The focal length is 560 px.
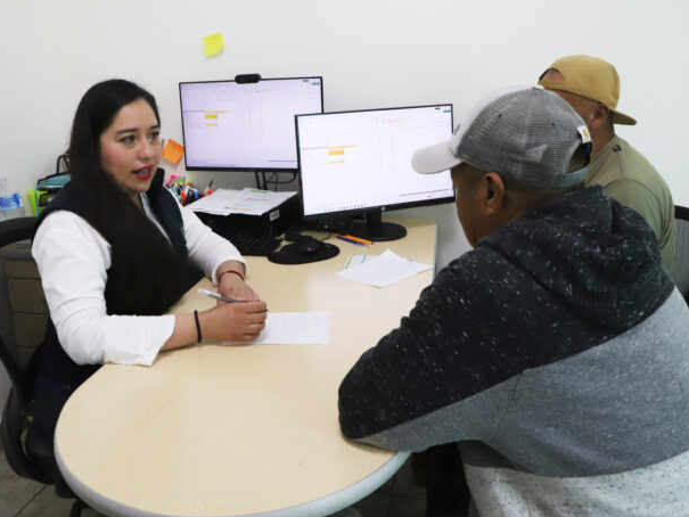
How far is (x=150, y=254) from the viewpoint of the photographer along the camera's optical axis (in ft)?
4.66

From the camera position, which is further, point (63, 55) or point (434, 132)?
point (63, 55)

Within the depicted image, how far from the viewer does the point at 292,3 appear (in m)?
2.18

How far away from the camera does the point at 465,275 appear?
0.75 metres

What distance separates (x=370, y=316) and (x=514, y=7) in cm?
134

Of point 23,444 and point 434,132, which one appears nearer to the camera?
point 23,444

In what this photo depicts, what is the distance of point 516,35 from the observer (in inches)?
81.0

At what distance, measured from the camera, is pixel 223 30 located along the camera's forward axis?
228 cm

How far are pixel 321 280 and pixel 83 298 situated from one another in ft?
2.22

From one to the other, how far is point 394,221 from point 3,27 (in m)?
1.70

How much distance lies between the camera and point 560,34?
2.02 metres

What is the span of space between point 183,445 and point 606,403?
0.65 meters

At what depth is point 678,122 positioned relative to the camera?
202 cm

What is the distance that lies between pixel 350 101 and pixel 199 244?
36.3 inches

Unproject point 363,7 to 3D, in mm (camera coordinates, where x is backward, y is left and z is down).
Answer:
(-2130, -73, -959)

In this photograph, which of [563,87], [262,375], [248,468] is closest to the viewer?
[248,468]

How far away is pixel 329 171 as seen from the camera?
193 cm

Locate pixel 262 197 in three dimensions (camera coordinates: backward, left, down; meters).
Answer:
(-2.20, 0.33, -0.24)

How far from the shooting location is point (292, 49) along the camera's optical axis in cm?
224

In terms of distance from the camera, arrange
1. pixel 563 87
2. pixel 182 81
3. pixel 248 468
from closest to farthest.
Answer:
pixel 248 468 → pixel 563 87 → pixel 182 81

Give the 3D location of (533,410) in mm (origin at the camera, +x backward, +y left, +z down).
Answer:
(-745, -249, 200)

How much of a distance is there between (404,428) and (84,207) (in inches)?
37.3

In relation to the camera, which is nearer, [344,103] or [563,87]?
[563,87]
